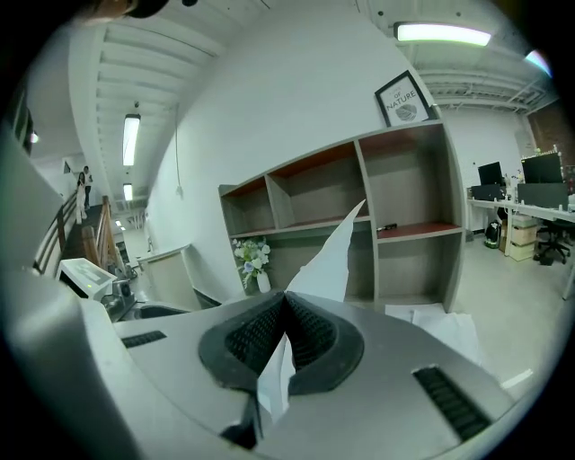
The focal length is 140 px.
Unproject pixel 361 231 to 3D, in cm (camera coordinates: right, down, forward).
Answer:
(26.9, 1.6, 45.6)

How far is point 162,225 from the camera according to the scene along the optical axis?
6.585 ft

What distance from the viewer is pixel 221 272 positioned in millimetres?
1051

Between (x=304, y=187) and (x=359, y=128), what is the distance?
30.8 cm

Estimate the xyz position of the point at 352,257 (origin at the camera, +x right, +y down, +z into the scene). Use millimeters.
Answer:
(253, 119, 490)

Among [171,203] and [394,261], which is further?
[171,203]

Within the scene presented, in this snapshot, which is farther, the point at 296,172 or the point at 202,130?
the point at 202,130

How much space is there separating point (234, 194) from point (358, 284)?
27.83 inches

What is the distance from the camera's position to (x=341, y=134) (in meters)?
0.419

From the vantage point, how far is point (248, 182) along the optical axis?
0.522m

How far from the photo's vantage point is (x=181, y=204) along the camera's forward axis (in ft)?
4.141

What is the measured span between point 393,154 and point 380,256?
14.24 inches

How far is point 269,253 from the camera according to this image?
0.703 meters

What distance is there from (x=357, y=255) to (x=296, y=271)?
292mm

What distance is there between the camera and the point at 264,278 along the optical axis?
26.69 inches

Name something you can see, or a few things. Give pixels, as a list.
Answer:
- sheet (334, 255)

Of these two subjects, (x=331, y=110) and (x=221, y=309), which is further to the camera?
(x=331, y=110)

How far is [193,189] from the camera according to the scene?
41.22 inches
